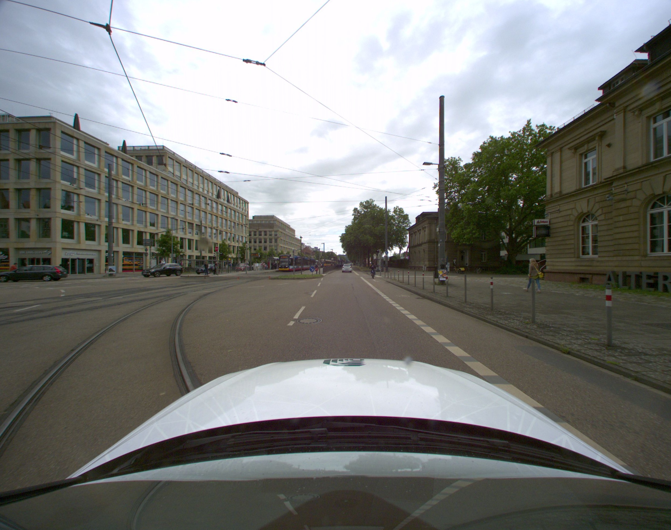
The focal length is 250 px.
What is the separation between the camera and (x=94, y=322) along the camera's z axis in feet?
21.9

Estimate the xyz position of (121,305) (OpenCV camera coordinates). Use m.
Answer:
(-8.48, 1.59, 9.73)

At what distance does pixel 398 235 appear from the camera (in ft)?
209

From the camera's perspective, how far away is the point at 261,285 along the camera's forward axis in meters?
18.5

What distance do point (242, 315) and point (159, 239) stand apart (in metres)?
42.6

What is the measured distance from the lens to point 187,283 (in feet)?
67.6

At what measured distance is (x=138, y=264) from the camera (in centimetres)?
4397

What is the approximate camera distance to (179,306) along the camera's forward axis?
9349 millimetres

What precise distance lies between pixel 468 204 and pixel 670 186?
2537 centimetres

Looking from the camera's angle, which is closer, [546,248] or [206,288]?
[206,288]

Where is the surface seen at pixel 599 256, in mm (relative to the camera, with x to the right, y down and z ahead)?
(15217, -415, 14708)

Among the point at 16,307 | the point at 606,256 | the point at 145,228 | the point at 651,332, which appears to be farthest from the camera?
the point at 145,228

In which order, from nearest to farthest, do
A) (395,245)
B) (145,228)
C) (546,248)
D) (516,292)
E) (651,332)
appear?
(651,332) < (516,292) < (546,248) < (145,228) < (395,245)

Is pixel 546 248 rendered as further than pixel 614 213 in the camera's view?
Yes

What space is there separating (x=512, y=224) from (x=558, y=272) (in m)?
25.7

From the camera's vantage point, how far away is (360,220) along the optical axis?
222 ft

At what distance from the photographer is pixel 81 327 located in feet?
20.3

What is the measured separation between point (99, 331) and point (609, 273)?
21.1m

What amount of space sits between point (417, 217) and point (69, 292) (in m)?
53.0

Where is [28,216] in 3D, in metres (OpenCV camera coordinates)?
(-39.25, -5.79, 31.65)

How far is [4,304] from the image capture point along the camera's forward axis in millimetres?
9948

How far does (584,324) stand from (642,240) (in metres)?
10.9

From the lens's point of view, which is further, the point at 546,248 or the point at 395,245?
the point at 395,245
